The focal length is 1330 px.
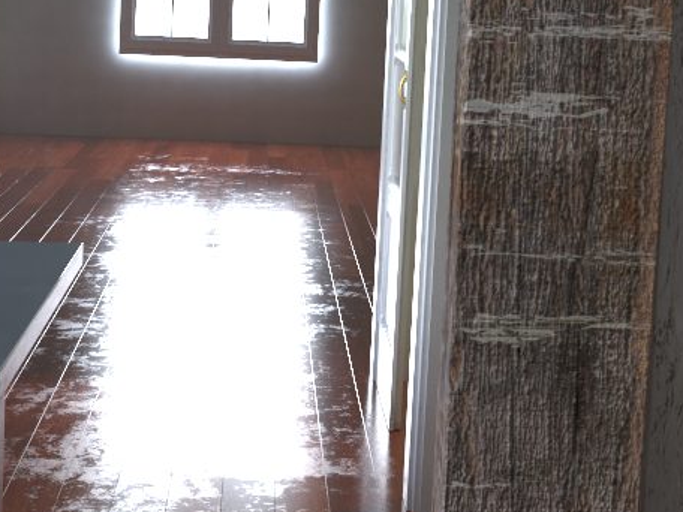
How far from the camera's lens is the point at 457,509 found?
47.1 inches

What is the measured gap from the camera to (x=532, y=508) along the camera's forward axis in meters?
1.20

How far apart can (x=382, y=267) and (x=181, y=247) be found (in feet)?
7.84

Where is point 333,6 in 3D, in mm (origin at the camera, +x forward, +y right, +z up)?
(10723, -72, 2033)

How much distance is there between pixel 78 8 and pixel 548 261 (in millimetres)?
9933

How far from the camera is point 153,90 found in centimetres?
1079

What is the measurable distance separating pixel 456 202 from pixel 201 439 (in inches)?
122

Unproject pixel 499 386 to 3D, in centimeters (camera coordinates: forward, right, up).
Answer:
(117, 14, -11)

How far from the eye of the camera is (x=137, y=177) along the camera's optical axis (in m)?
8.91

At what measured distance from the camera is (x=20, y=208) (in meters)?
7.66

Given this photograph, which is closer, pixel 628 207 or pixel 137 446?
pixel 628 207

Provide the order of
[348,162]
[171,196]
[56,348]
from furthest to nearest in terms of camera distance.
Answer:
[348,162] > [171,196] > [56,348]

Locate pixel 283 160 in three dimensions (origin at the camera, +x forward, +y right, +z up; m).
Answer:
(9.95, -0.43, 0.71)

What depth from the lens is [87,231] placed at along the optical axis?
7.13 meters

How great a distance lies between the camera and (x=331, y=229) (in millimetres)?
7432

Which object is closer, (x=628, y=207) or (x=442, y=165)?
(x=628, y=207)

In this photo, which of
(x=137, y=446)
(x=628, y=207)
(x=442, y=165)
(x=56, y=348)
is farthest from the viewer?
(x=56, y=348)

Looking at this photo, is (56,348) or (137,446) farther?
(56,348)

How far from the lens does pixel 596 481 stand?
120 centimetres

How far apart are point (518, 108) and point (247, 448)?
308 centimetres

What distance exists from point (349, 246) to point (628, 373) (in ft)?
19.2

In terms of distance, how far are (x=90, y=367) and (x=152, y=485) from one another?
112cm

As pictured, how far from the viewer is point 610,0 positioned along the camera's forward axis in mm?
1107
